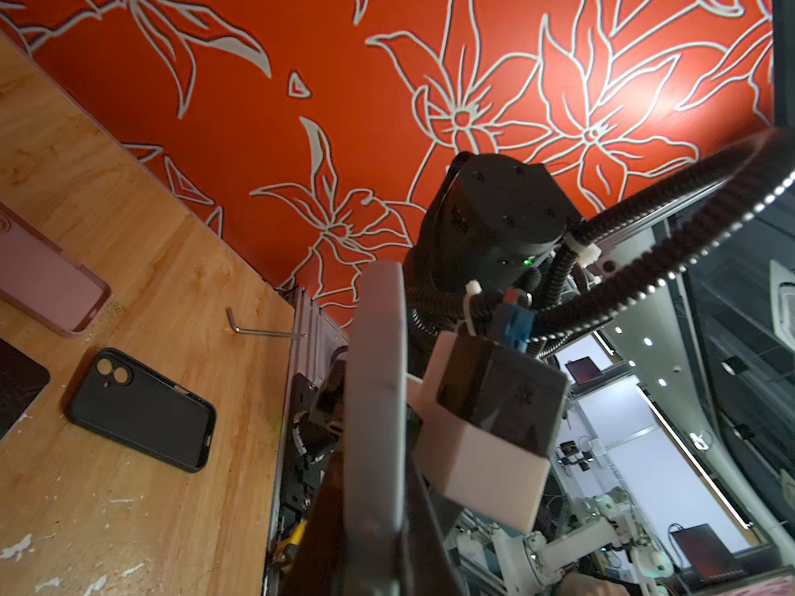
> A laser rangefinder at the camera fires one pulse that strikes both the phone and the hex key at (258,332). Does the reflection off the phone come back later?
no
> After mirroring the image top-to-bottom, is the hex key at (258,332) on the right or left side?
left
